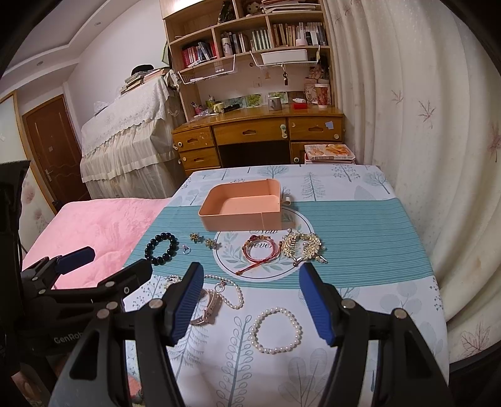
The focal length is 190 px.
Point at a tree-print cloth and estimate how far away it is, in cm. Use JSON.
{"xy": [218, 369], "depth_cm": 20.6}
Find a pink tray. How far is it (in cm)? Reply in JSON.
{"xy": [249, 205], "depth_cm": 47.1}
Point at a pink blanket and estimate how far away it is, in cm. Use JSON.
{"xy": [112, 226], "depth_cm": 77.5}
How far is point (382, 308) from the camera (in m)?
0.22
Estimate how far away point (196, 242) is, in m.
0.41
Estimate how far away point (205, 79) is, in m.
1.34
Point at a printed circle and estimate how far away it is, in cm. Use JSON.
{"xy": [228, 256], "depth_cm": 36.9}
